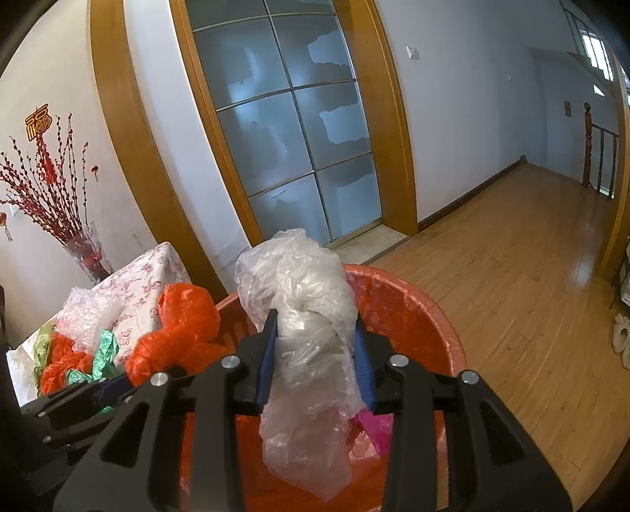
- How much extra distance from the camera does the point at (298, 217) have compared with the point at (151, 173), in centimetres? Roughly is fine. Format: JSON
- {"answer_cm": 74}
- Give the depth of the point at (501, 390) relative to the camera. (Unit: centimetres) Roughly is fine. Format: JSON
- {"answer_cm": 61}
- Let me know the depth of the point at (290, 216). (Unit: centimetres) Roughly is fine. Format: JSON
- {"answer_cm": 143}
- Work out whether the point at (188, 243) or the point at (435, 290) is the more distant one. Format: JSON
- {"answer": "point at (435, 290)"}
